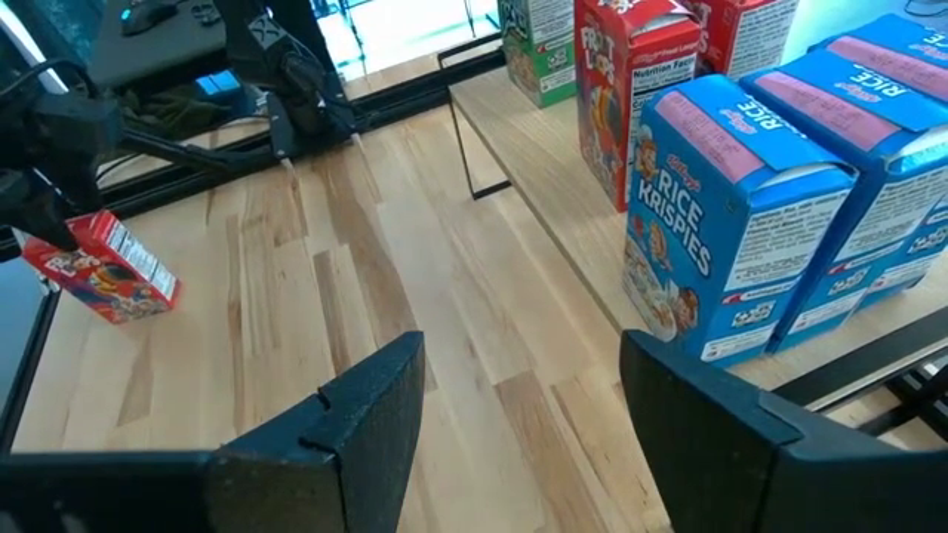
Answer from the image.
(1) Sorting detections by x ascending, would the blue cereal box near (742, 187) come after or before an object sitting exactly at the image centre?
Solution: after
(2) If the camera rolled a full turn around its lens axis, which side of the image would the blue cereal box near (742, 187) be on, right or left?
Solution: right
